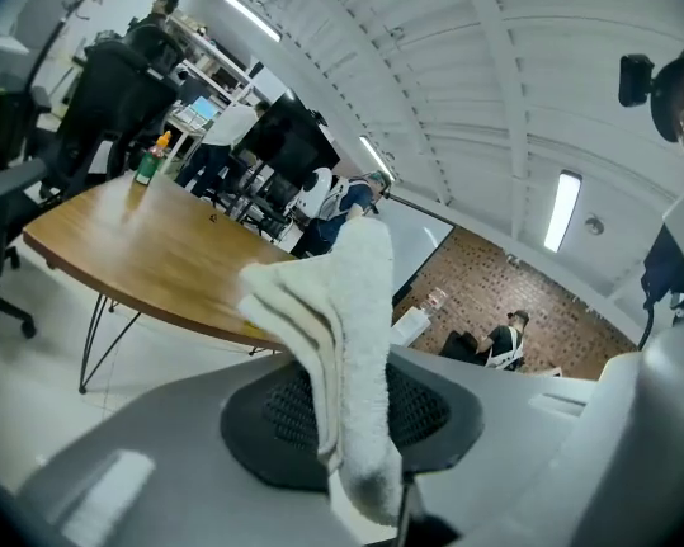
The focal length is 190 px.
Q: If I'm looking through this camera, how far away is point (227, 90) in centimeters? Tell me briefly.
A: About 206 centimetres.
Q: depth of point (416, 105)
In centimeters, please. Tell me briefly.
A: Roughly 194 centimetres from the viewpoint.
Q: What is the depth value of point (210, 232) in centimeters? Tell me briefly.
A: Approximately 54 centimetres.
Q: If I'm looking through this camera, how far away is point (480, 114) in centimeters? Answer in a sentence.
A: I'd estimate 138 centimetres.
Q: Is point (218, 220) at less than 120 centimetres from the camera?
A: Yes
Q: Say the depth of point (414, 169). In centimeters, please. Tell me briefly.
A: Around 356 centimetres.
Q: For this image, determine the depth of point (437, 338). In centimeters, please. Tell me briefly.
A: Roughly 270 centimetres.
